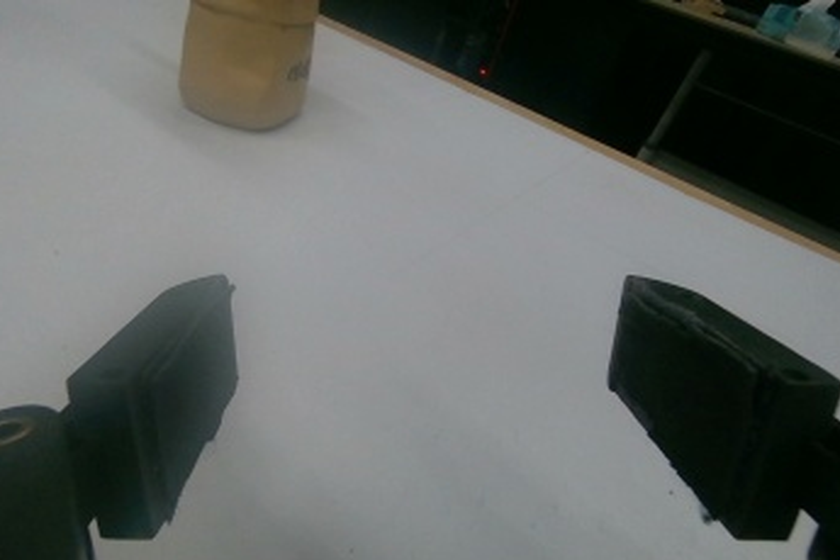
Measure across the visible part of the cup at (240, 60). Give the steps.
Physical size ≈ 6.8 cm
Edge pixels: (184, 55), (307, 68)
Size in the image = √((307 − 184)² + (68 − 55)²) = 124 px
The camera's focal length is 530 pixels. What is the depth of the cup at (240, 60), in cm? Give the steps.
Depth = focal length × physical size / size in the image = 530 × 6.8 / 124 = 29.1 cm
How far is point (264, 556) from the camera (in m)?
0.127
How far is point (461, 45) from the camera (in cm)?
187.1
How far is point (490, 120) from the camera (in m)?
0.428
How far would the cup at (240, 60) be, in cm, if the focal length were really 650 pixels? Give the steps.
Depth = focal length × physical size / size in the image = 650 × 6.8 / 124 = 35.6 cm
